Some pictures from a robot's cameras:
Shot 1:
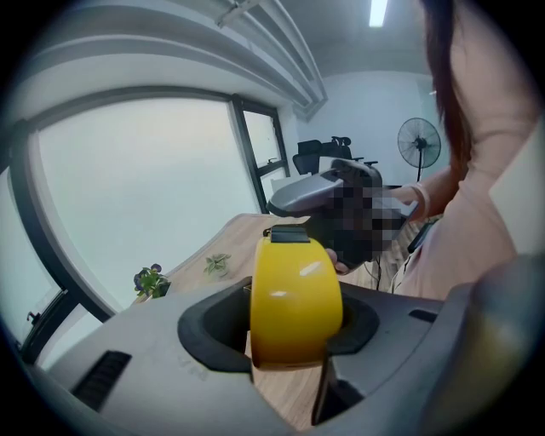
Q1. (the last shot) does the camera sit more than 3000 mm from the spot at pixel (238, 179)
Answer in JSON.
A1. {"answer": false}

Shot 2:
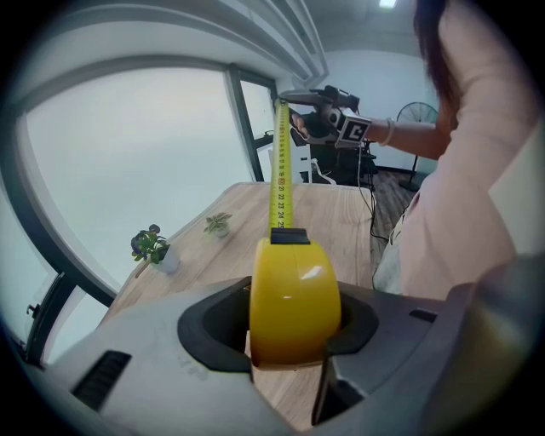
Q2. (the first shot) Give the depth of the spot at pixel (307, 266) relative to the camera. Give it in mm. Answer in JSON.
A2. {"answer_mm": 71}

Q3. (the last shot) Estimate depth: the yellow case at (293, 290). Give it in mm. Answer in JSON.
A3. {"answer_mm": 62}

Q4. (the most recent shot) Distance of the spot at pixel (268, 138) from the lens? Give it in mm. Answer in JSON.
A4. {"answer_mm": 1533}

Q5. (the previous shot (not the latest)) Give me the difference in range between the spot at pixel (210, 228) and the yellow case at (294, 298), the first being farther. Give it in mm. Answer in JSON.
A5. {"answer_mm": 953}

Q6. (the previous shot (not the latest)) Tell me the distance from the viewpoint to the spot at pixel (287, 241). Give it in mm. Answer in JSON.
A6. {"answer_mm": 89}

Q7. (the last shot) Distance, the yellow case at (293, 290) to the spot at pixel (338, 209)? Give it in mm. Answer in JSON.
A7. {"answer_mm": 420}

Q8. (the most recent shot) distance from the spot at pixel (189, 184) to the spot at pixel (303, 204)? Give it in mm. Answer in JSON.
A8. {"answer_mm": 841}

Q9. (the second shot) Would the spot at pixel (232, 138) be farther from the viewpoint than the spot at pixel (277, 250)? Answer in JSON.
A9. {"answer": true}

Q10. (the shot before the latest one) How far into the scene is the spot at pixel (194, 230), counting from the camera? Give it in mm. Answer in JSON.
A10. {"answer_mm": 888}

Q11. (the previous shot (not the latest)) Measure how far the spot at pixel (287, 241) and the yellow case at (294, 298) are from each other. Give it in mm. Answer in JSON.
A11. {"answer_mm": 39}

